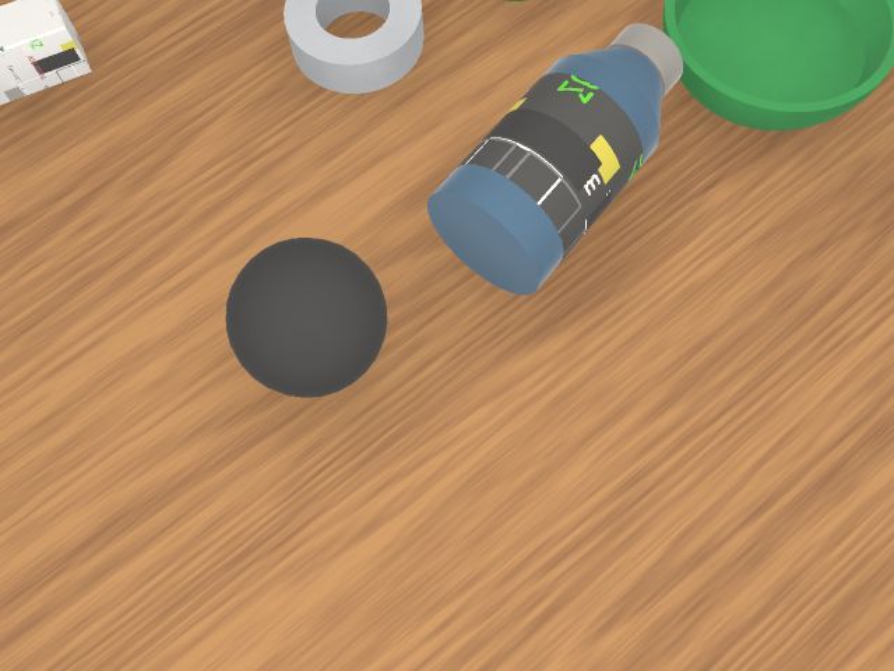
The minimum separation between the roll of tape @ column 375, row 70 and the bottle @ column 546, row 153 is 61mm.
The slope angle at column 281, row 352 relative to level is 50°.
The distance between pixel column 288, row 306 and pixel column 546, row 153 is 105mm.
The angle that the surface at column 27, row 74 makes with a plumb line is 0°.
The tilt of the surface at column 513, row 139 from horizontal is 23°.
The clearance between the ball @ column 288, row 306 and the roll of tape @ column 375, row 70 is 91mm.
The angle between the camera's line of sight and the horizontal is 67°.
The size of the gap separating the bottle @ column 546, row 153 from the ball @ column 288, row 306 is 34mm.
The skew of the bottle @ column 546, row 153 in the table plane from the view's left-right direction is 51°.
